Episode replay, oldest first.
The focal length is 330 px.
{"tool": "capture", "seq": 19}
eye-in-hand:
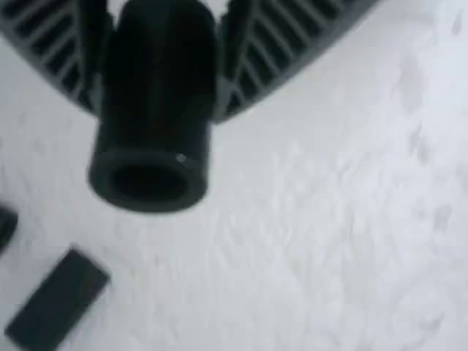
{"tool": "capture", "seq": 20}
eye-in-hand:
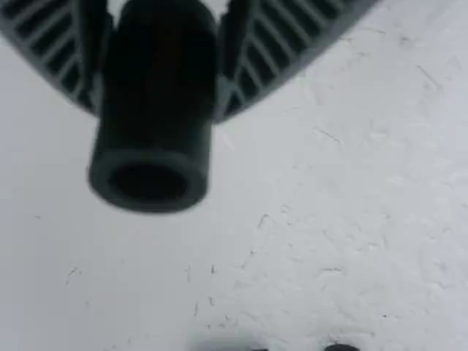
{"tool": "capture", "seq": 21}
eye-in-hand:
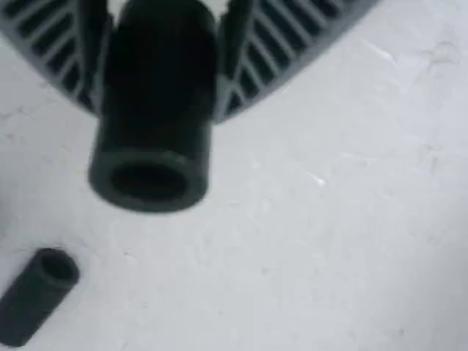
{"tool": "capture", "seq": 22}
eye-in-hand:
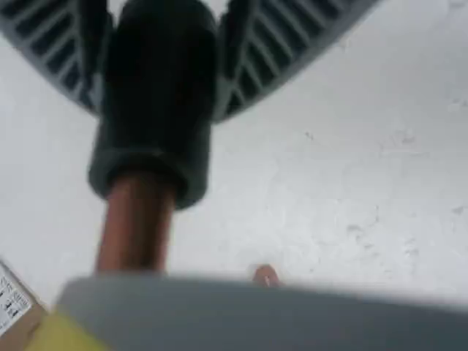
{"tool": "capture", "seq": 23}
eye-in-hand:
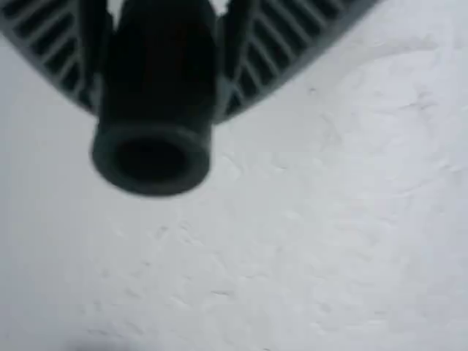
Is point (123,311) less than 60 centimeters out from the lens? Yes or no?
Yes
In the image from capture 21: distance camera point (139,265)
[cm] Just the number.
21.7
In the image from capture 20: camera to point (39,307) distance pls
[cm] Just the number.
25.9
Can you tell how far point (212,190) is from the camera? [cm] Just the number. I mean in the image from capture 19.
26.0
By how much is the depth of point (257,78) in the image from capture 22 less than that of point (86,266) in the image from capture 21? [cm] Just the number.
11.9
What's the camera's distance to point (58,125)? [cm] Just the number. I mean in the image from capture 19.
25.4
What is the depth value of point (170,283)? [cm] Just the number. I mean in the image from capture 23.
28.0
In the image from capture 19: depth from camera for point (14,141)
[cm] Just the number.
25.8
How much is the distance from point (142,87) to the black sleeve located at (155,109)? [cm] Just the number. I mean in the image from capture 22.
0.8
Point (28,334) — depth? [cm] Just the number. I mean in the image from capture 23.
29.1
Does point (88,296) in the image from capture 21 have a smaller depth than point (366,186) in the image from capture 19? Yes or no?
Yes
